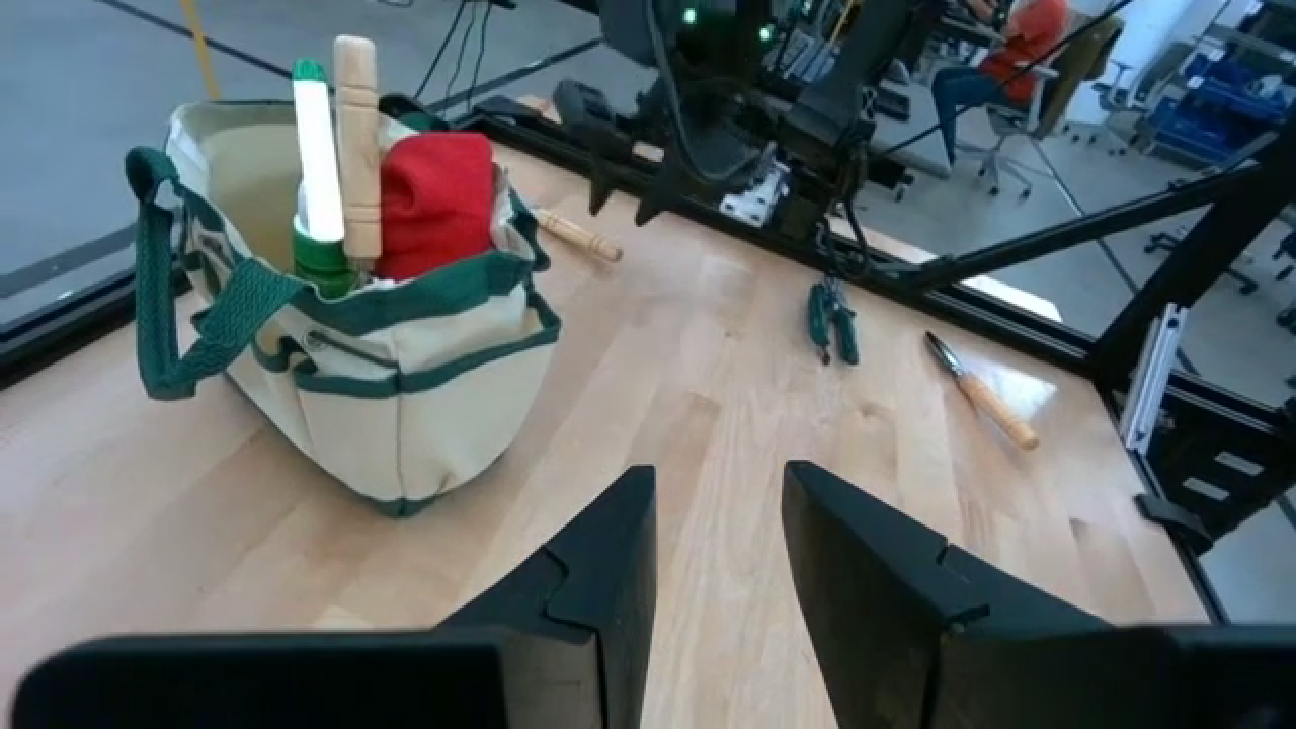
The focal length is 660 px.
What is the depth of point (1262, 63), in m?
4.685
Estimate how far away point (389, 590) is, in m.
0.306
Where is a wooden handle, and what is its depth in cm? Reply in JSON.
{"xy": [357, 112], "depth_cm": 27.9}
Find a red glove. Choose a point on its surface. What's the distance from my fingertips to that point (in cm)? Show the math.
Where the fingertips would meet: at (713, 485), depth ≈ 11.0 cm
Red glove: at (438, 193), depth ≈ 30.9 cm
Forward = object depth - fingertip depth = 30.9 - 11.0 = 19.9 cm
Right of the fingertips ≈ -11.2 cm
Down from the fingertips ≈ -10.3 cm
Straight-line distance = √(forward² + right² + down²) = √(19.9² + (-11.2)² + (-10.3)²) = 25.1 cm
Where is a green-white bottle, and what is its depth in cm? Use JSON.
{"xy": [310, 173], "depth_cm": 28.2}
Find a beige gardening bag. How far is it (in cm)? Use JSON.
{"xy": [365, 347], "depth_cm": 25.8}
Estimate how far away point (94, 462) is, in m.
0.312
